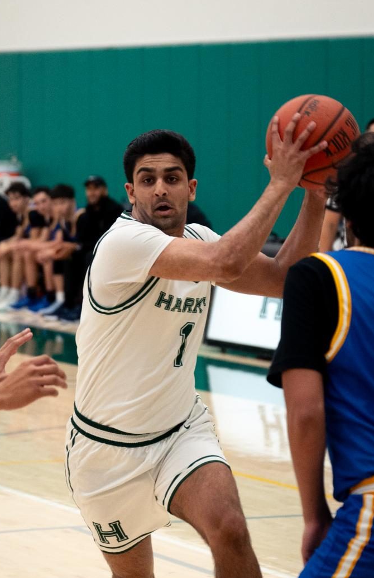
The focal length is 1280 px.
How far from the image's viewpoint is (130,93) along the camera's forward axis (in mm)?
16734

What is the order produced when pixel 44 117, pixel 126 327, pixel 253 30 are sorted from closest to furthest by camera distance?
pixel 126 327, pixel 253 30, pixel 44 117

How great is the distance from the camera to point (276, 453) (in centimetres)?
819

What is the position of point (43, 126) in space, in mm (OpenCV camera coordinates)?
(-2041, -2308, 18213)

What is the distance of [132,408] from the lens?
13.4 feet

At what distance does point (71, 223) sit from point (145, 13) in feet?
10.5

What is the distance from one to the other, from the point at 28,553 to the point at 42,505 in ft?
3.07

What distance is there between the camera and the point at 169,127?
620 inches

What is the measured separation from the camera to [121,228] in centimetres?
397

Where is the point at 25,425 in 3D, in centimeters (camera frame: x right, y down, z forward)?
(-114, 97, 903)

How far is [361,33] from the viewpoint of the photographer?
1370cm

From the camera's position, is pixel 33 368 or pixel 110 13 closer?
pixel 33 368

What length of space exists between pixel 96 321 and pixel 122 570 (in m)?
0.84

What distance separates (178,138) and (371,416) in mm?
1835

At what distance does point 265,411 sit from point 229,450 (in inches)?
54.4

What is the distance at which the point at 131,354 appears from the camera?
410 cm

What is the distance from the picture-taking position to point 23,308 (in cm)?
1563

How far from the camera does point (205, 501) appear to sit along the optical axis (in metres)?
3.82

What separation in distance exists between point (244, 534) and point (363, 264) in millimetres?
1314

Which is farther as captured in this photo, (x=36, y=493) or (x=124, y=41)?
(x=124, y=41)

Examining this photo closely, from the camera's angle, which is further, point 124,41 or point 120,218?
point 124,41

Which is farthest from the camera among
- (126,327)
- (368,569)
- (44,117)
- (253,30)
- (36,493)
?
(44,117)

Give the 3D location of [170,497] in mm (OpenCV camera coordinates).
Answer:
(-51, 645, 3949)
